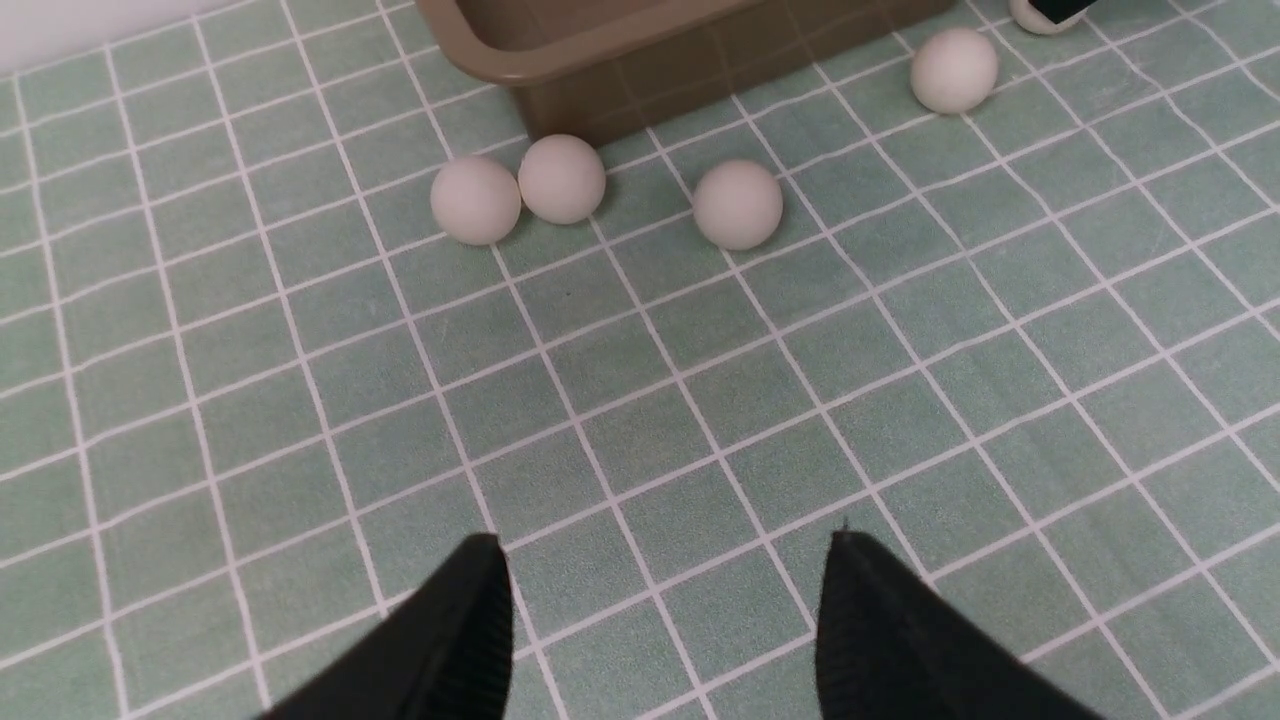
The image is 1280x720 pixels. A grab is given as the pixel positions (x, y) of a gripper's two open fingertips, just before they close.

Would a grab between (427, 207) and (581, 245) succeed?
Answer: Yes

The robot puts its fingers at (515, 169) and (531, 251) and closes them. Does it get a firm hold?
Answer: No

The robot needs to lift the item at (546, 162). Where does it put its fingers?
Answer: [[425, 227], [618, 221]]

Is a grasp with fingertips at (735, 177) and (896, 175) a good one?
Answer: No

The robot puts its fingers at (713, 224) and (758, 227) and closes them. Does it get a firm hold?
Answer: No

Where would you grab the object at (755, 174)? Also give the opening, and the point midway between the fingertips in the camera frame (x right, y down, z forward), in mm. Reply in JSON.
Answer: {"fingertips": [[664, 264], [797, 177]], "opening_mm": 80, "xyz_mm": [41, -70, 414]}

